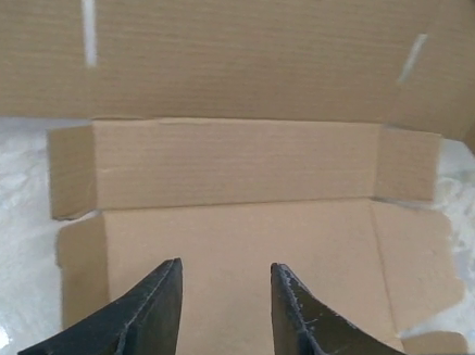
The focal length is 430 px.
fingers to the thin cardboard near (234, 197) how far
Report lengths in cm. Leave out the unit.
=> 11.6
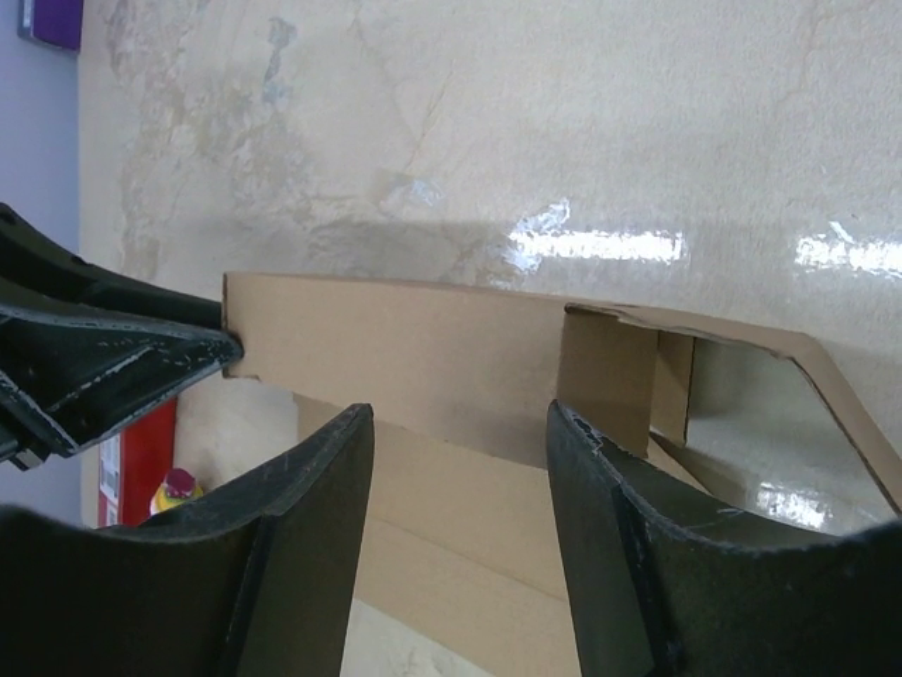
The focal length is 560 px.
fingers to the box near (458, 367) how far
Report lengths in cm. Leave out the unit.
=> 3.3
